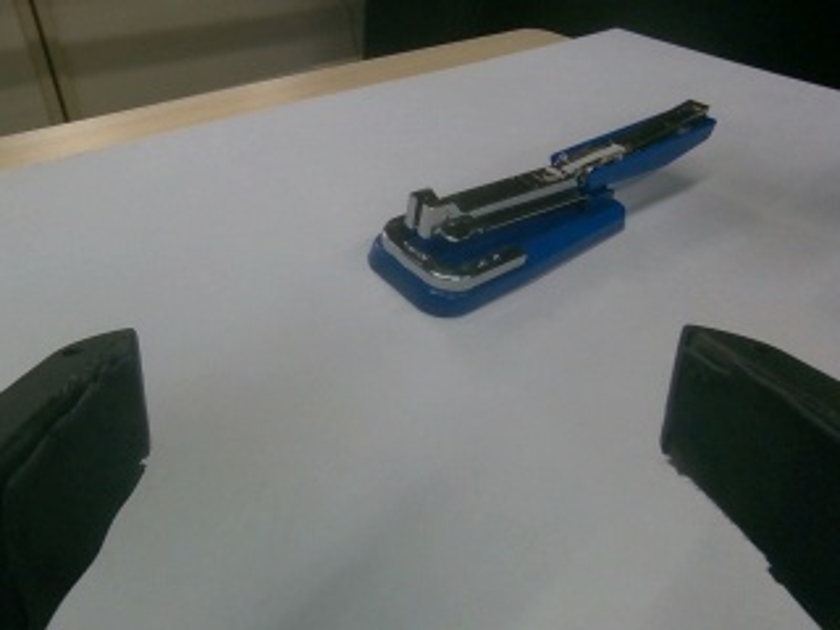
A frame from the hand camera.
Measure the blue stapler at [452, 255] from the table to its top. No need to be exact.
roughly 38 millimetres
